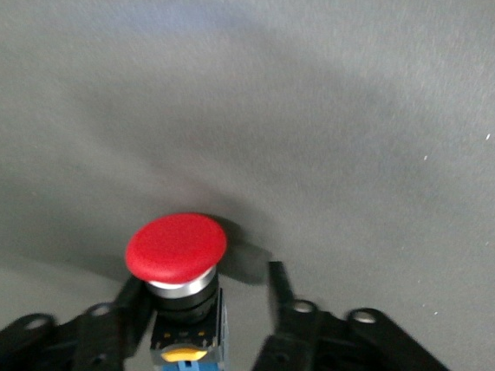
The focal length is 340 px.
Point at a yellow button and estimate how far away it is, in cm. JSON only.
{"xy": [181, 354], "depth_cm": 12.5}
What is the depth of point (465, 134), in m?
0.132
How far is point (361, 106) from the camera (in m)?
0.127
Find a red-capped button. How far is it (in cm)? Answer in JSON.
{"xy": [179, 245], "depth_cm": 12.3}
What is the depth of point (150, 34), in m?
0.116
